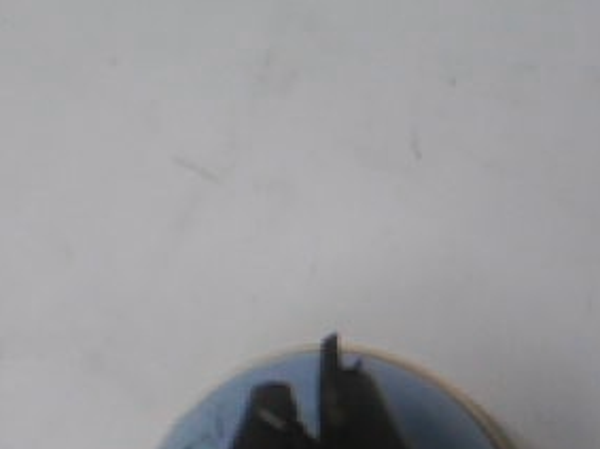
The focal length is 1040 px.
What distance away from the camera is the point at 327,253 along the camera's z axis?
0.19 metres

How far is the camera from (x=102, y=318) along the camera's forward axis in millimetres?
188

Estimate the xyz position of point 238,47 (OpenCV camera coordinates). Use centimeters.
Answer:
(-1.2, -3.4, 19.7)

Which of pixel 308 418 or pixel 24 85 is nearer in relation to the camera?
pixel 308 418

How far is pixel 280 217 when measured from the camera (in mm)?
189

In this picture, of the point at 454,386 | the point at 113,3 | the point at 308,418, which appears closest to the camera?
the point at 308,418

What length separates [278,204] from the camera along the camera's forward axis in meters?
0.19

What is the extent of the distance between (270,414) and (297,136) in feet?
0.32

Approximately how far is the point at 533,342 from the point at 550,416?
0.01m

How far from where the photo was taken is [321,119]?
0.631 ft

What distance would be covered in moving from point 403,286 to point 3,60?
8.9cm

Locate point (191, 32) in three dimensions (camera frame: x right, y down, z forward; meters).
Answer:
(-0.021, -0.037, 0.199)

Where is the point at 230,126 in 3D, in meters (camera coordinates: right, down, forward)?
(-0.013, -0.018, 0.194)

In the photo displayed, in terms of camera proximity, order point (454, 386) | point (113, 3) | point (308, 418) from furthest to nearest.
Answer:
point (113, 3), point (454, 386), point (308, 418)

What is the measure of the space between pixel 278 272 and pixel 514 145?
48mm

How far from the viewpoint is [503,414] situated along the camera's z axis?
0.583ft

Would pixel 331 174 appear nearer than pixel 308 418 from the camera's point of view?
No

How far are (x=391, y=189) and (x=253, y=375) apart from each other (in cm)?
4.5

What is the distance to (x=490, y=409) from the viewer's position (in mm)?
178

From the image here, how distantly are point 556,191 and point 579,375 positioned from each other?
0.03 metres

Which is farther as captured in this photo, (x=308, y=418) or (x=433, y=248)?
(x=433, y=248)

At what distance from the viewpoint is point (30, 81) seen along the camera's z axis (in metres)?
0.20

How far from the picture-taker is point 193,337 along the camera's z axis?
186mm
